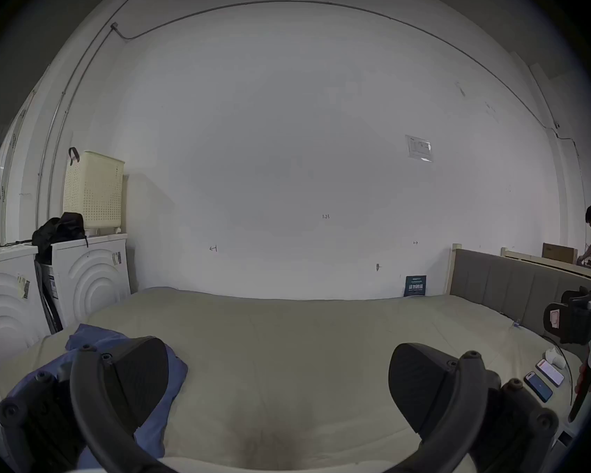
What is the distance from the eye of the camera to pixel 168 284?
1077mm

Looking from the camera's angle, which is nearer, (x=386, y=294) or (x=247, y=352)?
(x=247, y=352)

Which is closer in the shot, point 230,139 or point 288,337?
point 288,337

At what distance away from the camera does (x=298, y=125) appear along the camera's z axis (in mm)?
1066

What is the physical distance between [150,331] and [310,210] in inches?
37.98

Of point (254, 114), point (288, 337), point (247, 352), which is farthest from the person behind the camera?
point (254, 114)

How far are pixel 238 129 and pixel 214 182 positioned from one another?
1.153 feet

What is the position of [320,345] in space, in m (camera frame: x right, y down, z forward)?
(0.091, 0.366, 0.597)

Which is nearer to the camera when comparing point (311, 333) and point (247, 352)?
point (247, 352)

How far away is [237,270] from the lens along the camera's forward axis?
109.0cm

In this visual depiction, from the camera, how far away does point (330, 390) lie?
0.384m

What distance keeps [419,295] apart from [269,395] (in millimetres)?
1153

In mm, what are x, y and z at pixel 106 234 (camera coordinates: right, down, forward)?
(-1182, -39, 865)

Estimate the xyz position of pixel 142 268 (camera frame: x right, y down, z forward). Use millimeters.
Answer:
(-1039, 201, 1067)

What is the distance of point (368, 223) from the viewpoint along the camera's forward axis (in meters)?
1.115

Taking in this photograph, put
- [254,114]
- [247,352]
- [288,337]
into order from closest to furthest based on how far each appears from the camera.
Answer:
[247,352] → [288,337] → [254,114]

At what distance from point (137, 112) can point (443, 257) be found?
249.7 centimetres

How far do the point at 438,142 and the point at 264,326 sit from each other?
1626 mm

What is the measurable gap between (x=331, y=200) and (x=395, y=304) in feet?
2.229

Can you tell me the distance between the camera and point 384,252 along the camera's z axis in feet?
3.701

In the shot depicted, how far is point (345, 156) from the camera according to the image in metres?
1.090

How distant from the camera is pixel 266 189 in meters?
1.078

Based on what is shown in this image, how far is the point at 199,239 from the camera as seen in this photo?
1074 millimetres
